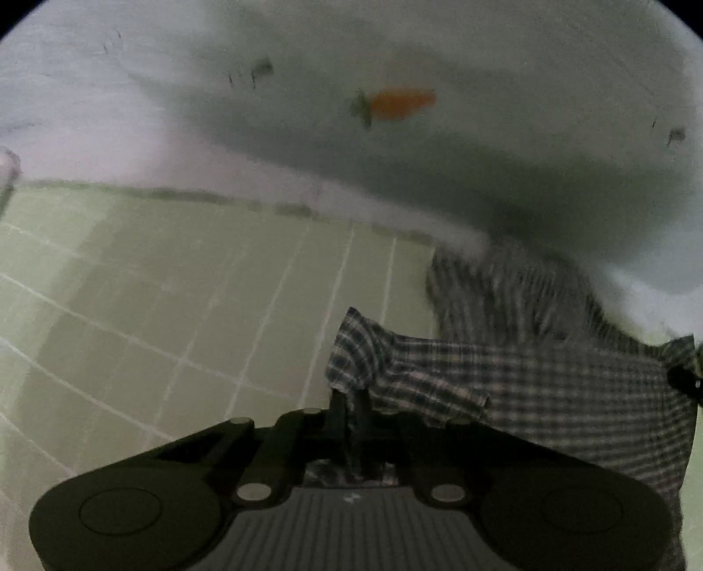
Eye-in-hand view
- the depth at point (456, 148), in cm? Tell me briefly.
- 28.6 cm, roughly.
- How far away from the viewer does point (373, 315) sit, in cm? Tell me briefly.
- 23.5 cm from the camera.
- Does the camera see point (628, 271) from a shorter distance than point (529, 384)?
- No
